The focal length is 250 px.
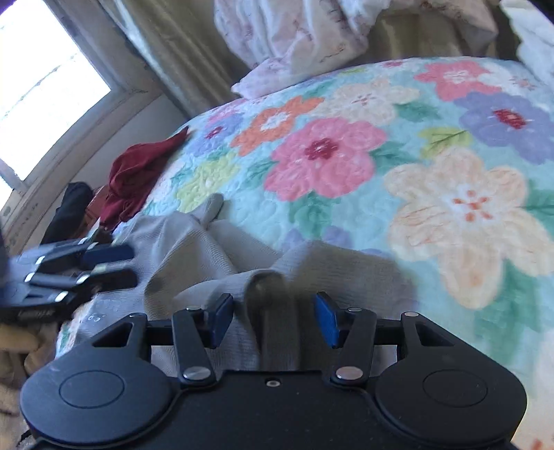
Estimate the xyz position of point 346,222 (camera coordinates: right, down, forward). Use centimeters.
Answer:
(6.4, -1.7, 21.9)

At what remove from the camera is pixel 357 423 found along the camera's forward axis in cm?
4.1

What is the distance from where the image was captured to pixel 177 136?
25.20 inches

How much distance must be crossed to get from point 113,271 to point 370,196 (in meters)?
0.226

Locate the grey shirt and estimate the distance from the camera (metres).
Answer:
(267, 298), 0.138 metres

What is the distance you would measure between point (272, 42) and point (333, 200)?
535mm

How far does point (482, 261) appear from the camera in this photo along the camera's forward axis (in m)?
0.138

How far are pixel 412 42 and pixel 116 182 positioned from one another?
0.885m

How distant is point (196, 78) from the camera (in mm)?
965

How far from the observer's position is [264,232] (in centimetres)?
25.9

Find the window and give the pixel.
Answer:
(45, 87)

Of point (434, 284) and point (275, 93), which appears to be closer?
point (434, 284)

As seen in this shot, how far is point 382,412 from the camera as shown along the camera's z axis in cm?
4.2

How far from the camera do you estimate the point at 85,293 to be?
0.151 metres

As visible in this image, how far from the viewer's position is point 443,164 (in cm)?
20.2

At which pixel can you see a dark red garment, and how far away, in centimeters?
(139,173), 56.9 centimeters

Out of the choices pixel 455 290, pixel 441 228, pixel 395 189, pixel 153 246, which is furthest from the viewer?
pixel 153 246

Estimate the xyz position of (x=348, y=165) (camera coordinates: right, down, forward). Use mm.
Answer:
(82, -82, 261)

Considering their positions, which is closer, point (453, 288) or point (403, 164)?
point (453, 288)

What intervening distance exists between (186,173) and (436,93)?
1.521 feet
